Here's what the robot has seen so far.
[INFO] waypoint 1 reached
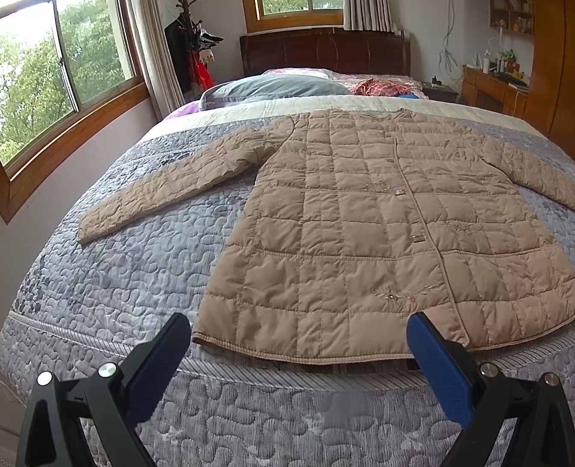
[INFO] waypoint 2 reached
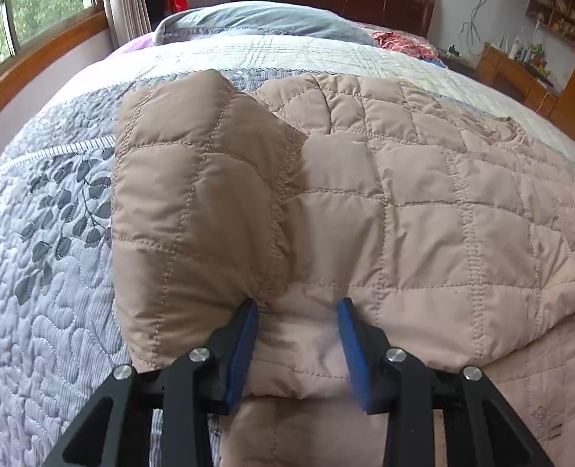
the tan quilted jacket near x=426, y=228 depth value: 0.124 m.
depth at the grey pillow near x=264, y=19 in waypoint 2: 0.569 m.
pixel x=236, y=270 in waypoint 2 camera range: 0.112 m.
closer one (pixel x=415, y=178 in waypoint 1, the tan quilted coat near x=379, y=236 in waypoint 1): The tan quilted coat near x=379, y=236 in waypoint 1.
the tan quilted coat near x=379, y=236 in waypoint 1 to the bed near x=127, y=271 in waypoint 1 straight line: 0.347 m.
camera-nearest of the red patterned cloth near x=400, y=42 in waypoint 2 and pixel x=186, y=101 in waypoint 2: Pixel x=186, y=101 in waypoint 2.
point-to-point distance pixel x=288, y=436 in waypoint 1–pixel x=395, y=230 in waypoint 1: 0.250 m.
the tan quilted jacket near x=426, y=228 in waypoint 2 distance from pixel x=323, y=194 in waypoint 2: 0.057 m.
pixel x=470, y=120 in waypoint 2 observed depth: 0.231 m.
